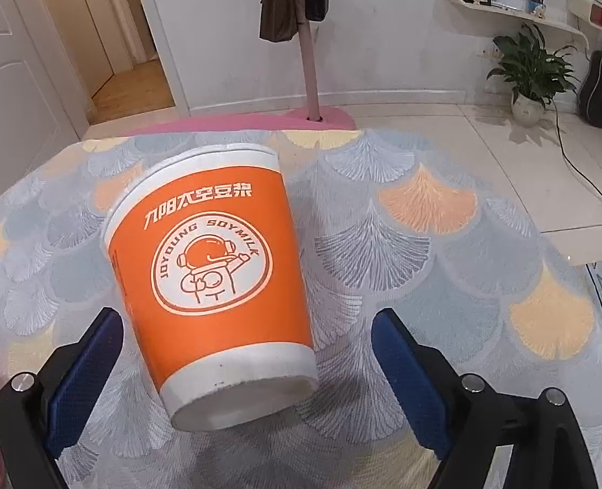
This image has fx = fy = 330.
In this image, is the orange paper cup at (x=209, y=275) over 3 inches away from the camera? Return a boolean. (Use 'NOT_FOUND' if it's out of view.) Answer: True
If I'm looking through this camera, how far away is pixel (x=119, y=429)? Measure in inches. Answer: Pixel (x=119, y=429) sits about 4.5 inches away.
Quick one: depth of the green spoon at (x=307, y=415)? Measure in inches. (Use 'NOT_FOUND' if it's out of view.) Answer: NOT_FOUND
